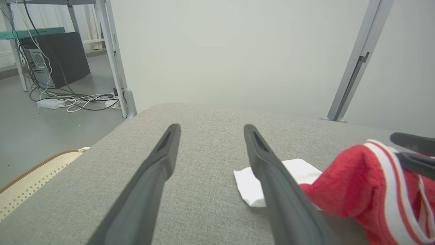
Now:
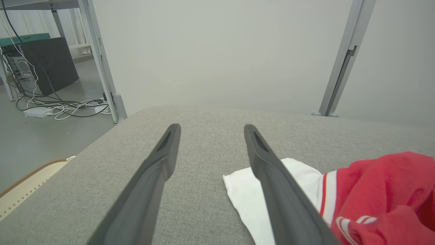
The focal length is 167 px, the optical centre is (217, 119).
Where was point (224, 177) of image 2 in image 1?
[235, 172]
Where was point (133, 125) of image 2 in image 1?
[146, 120]
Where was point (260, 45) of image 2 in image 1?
[271, 47]
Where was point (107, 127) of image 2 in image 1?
[117, 121]
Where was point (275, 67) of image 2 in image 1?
[285, 70]
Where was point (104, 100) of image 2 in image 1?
[114, 95]
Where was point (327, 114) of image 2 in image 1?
[335, 119]
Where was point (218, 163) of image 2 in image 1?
[228, 160]
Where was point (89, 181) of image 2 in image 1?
[106, 170]
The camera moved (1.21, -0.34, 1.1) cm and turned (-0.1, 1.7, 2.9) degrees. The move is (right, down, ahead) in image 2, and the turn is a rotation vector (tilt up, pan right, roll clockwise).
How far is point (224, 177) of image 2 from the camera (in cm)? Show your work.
In image 1: (235, 172)
Lens distortion: small
Corrected for the turn = (235, 172) rotated by (0.1, -1.7, -2.9) degrees = (233, 171)
Disparity in x = 233 - 224 = 9 px, too small to triangulate
Depth: about 23.0 cm
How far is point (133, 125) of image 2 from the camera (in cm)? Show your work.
In image 1: (146, 120)
Lens distortion: small
Corrected for the turn = (146, 120) rotated by (0.1, -1.7, -2.9) degrees = (140, 123)
Disparity in x = 140 - 133 = 7 px, too small to triangulate
Depth: about 37.8 cm
